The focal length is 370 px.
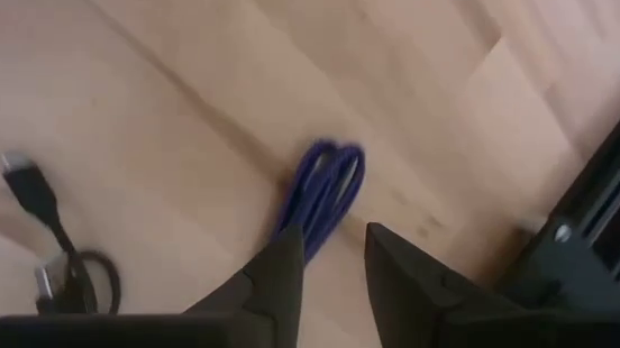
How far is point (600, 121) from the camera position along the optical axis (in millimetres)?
258

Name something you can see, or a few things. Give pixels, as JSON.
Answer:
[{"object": "purple coiled cable", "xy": [325, 191]}]

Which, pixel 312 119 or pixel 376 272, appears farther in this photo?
pixel 312 119

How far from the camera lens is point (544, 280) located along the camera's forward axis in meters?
0.234

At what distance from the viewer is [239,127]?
167mm

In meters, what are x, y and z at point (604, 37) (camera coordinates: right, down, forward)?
(0.197, -0.091, 0.245)

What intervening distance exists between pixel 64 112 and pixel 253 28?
0.085 meters

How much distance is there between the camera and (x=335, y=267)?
200mm

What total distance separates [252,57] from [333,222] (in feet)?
0.293

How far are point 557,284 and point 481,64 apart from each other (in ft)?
0.501

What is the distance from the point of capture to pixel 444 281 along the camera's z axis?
0.070 meters

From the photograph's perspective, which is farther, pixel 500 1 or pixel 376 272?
pixel 500 1

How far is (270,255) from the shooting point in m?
0.080

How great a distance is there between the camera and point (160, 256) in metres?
0.164

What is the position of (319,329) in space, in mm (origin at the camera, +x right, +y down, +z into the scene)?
(5, 88, 203)

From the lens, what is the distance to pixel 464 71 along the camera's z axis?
0.682ft

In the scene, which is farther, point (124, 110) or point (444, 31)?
point (444, 31)

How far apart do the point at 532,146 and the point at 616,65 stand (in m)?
0.089
